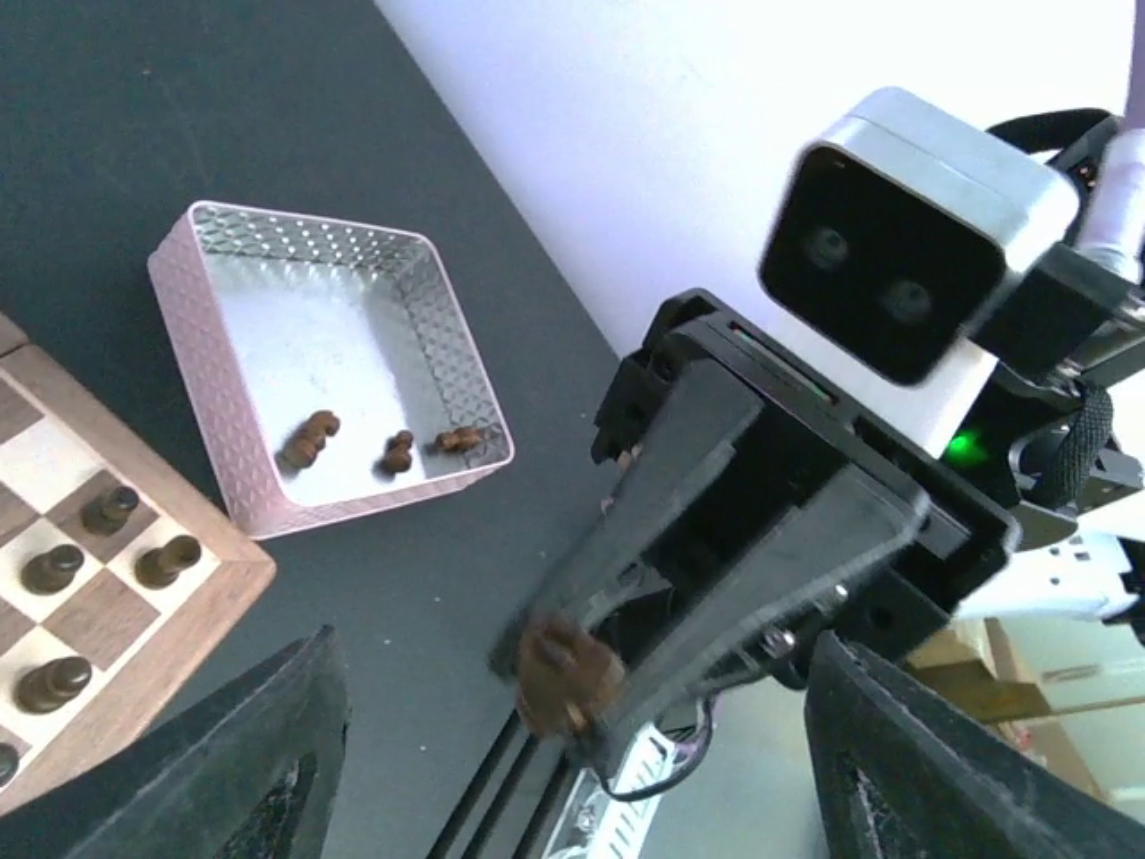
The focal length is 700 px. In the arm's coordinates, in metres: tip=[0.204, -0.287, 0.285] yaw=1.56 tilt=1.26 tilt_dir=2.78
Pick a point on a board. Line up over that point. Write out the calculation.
Board: pixel (65, 448)
Where the gripper would land: (10, 855)
Offset right in the image ≈ -0.049 m, after correcting for the viewing angle (in raw pixels, the point is right of the landing spot)
Offset up in the image ≈ 0.137 m
Image right, in the arm's axes = (cos(yaw), sin(yaw)) = (cos(1.56), sin(1.56)) = (0.011, 1.000)
Image up, in the arm's axes = (-sin(yaw), cos(yaw)) = (-1.000, 0.011)
Move = offset right × image right + offset up × image up = -0.049 × (0.011, 1.000) + 0.137 × (-1.000, 0.011) = (-0.138, -0.047) m
New position = tip + move = (0.204, -0.287) + (-0.138, -0.047) = (0.066, -0.334) m
Length of the move = √((-0.138)² + (-0.047)²) = 0.146 m
Lined up before the move (within 0.02 m)? 0.146 ≥ 0.02, so no
